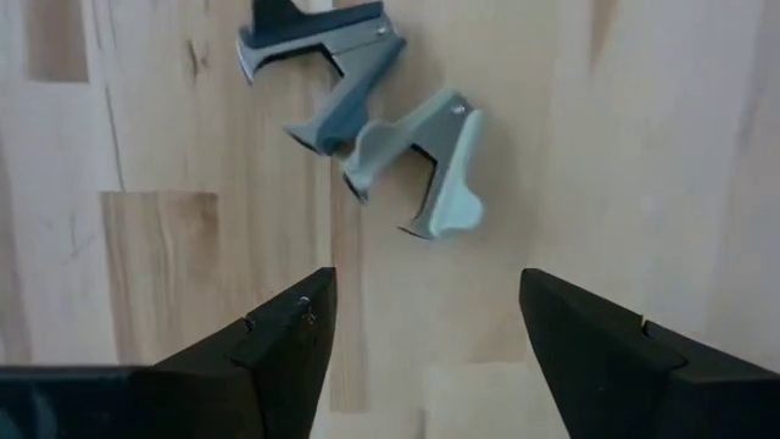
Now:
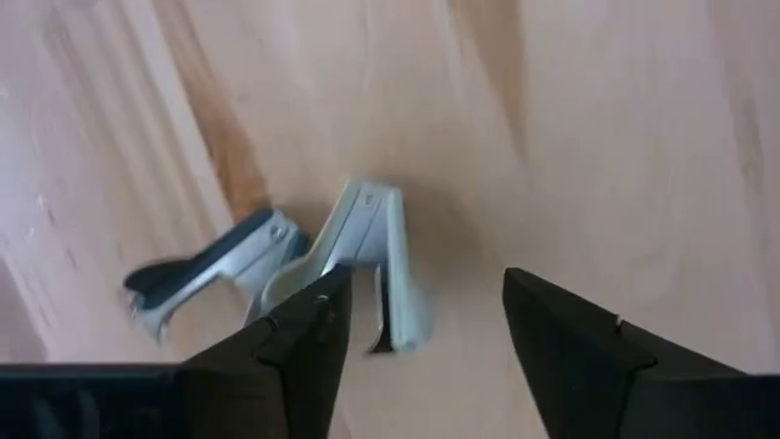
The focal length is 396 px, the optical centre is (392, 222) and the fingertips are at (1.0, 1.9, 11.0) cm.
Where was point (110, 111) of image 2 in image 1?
out of view
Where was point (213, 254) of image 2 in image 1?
[322, 23]
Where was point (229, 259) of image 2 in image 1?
[334, 36]
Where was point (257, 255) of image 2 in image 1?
[359, 43]
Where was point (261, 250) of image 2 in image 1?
[363, 41]
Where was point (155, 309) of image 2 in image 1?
[257, 49]
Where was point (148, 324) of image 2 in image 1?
[248, 60]
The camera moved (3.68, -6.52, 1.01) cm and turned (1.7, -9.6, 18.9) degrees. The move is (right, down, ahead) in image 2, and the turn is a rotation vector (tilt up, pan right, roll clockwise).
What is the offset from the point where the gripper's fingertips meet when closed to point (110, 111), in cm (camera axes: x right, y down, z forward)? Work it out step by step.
In image 1: out of view, so can't triangulate
Estimated depth ≈ 13.8 cm
Right of the camera ≈ -10.0 cm
Down from the camera ≈ -3.9 cm
Offset = (right, down, depth) - fingertips = (-10.0, -3.9, 13.8) - (1.0, 1.9, 11.0) = (-11.0, -5.8, 2.8) cm
Between the fingers? no
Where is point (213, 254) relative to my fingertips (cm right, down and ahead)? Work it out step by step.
In image 1: (322, 23)
Lens distortion: small
Corrected for the turn = (322, 23) rotated by (-1.7, 9.6, -18.9) degrees = (332, 64)
Shift in y = 64 - 254 = -190 px
Pixels from centre = 64 - 222 = -158 px
Depth = (focal length * move down - pixels from centre * move ahead) / shift = (396 * (-6.52) - (-158) * 1.01) / (-190) = (-2581.92 - (-159.58)) / (-190) = -2422.34 / (-190) = 12.7 cm
Right of the camera = (x - centre x) * depth / focal length = (213 - 392) * 12.7 / 396 = -5.7 cm
Down from the camera = (y - centre y) * depth / focal length = (254 - 222) * 12.7 / 396 = 1.0 cm
Offset = (right, down, depth) - fingertips = (-5.7, 1.0, 12.7) - (1.0, 1.9, 11.0) = (-6.7, -0.9, 1.7) cm
Between the fingers? no
